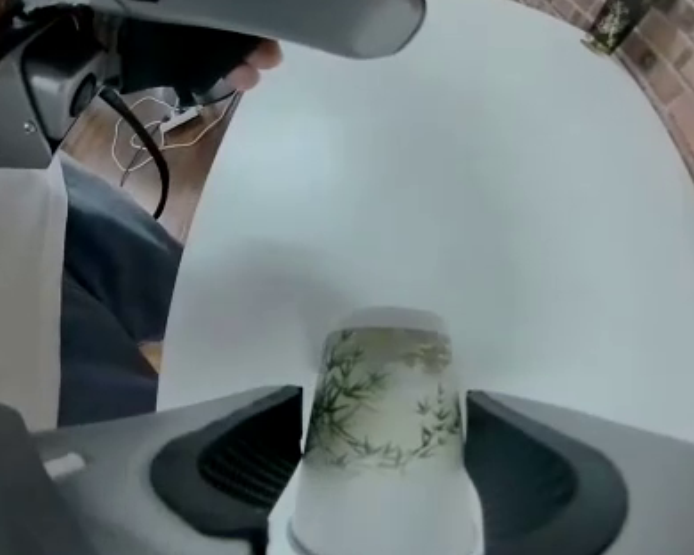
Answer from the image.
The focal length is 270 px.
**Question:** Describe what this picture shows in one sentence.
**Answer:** A gripper's dark-padded jaws are around a pale cup with a green leaf pattern over a white table, with a person's leg, some cables and a wooden floor at the left and a brick-patterned surface at the upper right.

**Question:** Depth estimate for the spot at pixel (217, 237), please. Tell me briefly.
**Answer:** 178 mm from the camera.

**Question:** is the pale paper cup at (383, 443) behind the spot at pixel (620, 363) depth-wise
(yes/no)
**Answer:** No.

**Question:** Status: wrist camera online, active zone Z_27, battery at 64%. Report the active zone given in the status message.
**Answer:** The active zone is Z_27.

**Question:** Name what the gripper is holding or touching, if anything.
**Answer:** A pale cup with green leaves

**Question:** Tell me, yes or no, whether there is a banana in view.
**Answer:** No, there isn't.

